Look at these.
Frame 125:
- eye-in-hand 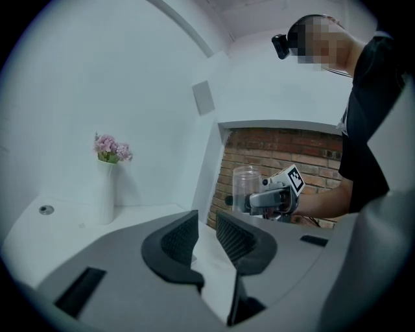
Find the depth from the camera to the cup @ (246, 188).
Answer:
It's 20.5 centimeters away.
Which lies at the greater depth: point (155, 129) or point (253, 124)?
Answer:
That would be point (253, 124).
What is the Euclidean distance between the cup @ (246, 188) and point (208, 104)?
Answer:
Around 64.6 centimeters, point to point.
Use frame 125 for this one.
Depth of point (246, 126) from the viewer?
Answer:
Depth: 62.2 centimeters.
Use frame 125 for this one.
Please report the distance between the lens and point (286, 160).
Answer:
It's 50.2 centimeters away.
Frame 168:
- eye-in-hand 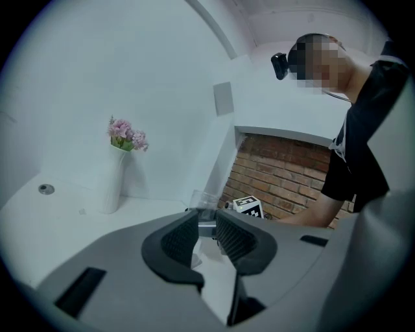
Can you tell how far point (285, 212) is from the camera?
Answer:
Looks like 45.1 centimeters.
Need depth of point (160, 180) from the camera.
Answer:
Its depth is about 51.8 centimeters.
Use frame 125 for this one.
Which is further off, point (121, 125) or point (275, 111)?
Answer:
Probably point (275, 111).
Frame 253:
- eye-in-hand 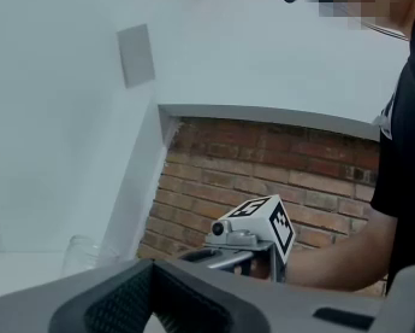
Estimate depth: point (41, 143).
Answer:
36.6 centimeters or so.
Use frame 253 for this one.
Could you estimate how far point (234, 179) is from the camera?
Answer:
67.0 centimeters, roughly.
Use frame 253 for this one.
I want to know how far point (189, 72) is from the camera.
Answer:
It's about 66.6 centimeters away.
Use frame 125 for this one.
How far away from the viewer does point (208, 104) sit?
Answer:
It's roughly 62.8 centimeters from the lens.
